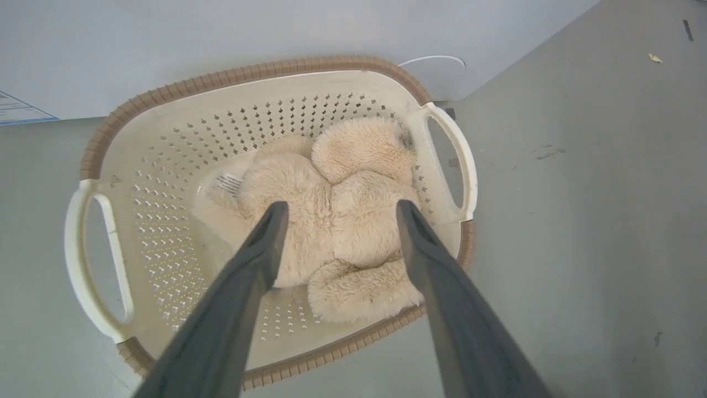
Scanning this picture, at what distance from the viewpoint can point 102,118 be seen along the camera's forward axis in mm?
325

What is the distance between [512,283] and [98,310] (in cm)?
49.9

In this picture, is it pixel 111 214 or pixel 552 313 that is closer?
pixel 111 214

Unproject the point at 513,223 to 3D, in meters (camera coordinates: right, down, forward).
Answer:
(0.277, 0.052, 0.440)

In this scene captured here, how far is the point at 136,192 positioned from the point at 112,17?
137mm

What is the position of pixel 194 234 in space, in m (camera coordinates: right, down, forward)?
(-0.186, 0.051, 0.326)

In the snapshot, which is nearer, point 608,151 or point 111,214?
point 111,214

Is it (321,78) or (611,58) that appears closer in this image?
(321,78)

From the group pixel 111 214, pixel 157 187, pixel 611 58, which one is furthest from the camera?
pixel 611 58

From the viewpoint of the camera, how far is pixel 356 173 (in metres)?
0.284

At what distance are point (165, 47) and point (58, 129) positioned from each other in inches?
9.47

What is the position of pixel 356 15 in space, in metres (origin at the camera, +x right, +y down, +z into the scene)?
(0.007, -0.136, 0.204)

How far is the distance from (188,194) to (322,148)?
175 millimetres

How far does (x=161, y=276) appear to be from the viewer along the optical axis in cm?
24.6

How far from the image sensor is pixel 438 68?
302mm

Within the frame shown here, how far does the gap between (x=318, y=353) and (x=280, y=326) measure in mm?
76

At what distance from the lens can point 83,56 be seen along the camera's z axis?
0.205 meters

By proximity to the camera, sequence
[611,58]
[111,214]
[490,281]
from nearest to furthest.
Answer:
1. [111,214]
2. [490,281]
3. [611,58]

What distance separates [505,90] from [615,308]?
0.436m

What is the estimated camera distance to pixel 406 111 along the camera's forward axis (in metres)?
0.277

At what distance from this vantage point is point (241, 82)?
0.747 ft

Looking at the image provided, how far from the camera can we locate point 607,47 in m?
0.551

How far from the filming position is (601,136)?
1.682 feet
